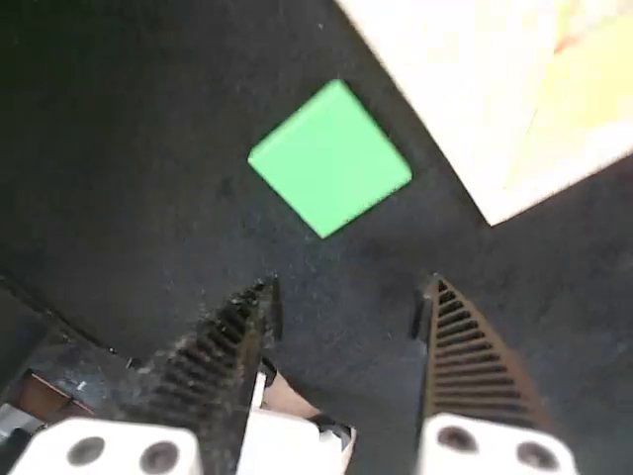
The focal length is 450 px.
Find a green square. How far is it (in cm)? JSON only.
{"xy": [329, 157], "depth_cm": 13.3}
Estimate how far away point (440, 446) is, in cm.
7.4
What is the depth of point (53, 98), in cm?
13.8
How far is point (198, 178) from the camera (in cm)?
14.9
